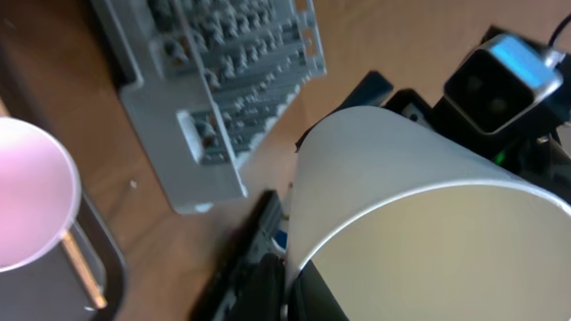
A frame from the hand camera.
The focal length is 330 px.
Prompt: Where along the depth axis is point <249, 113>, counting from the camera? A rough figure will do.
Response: 53 cm

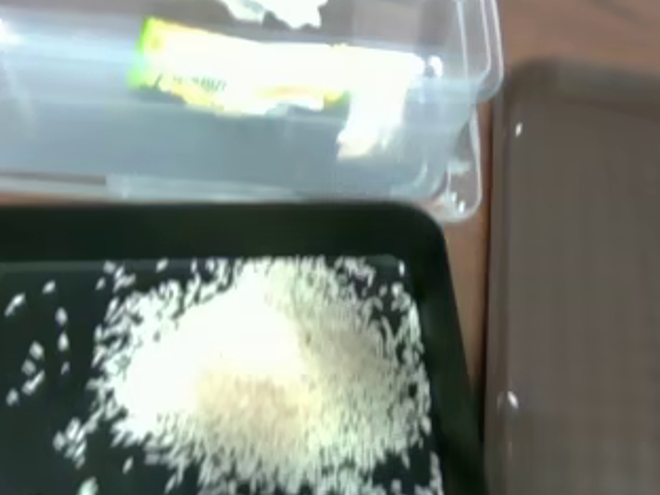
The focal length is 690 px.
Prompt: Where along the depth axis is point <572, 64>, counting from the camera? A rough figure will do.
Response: 47 cm

